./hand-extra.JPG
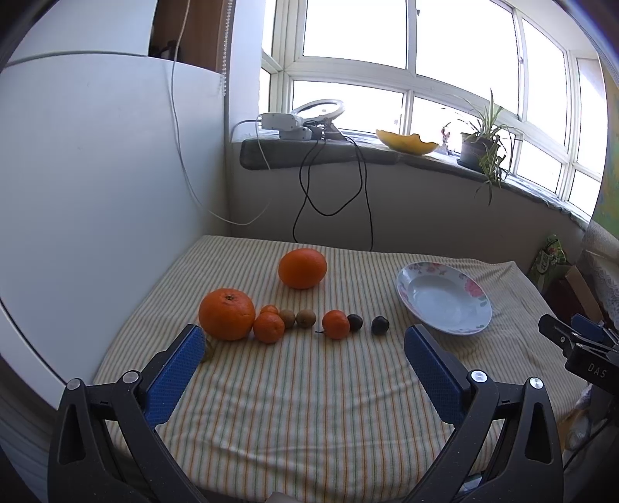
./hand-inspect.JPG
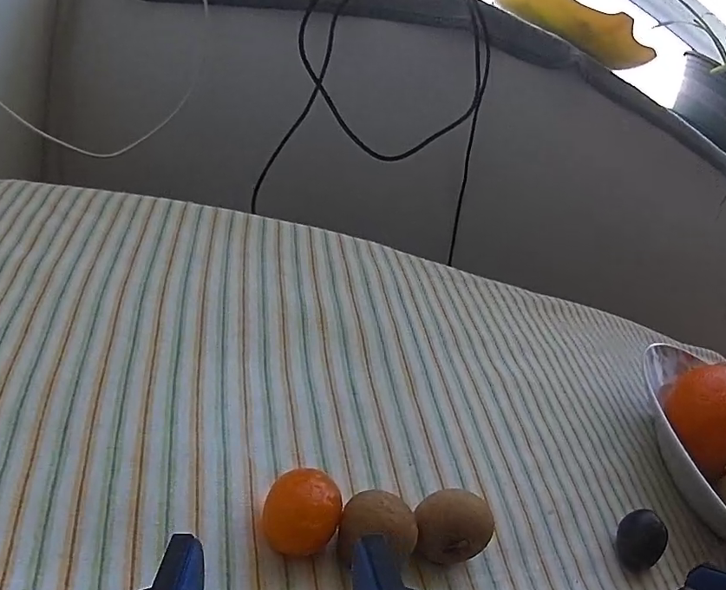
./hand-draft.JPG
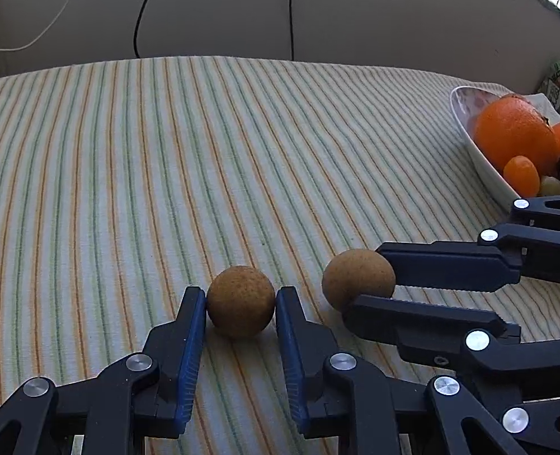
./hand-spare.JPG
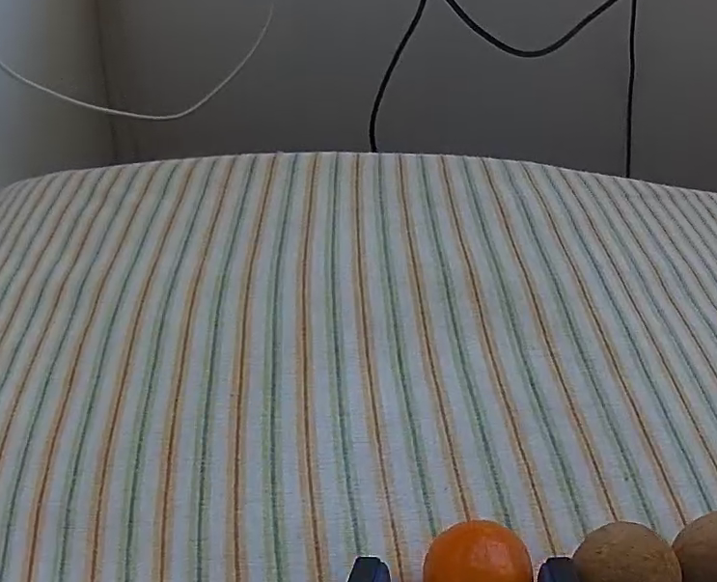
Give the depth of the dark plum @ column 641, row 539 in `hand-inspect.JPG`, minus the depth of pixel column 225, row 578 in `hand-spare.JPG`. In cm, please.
6.9 cm
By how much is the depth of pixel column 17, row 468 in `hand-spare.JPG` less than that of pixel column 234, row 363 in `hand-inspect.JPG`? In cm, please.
6.8 cm
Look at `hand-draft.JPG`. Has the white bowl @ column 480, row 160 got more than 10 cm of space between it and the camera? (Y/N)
Y
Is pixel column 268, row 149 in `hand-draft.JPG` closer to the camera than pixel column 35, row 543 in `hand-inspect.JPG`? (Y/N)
N
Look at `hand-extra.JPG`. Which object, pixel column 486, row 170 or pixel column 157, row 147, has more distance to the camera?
pixel column 486, row 170
